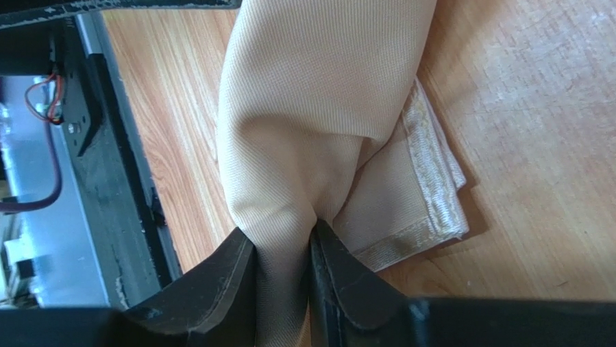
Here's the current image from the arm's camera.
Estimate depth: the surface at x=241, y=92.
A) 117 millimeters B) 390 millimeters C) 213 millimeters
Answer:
A) 117 millimeters
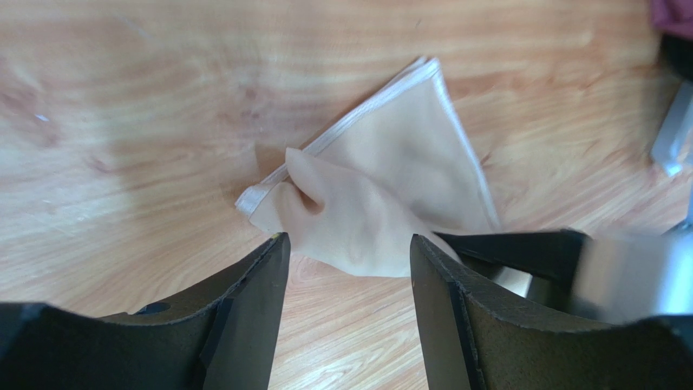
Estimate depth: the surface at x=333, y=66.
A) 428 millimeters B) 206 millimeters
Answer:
B) 206 millimeters
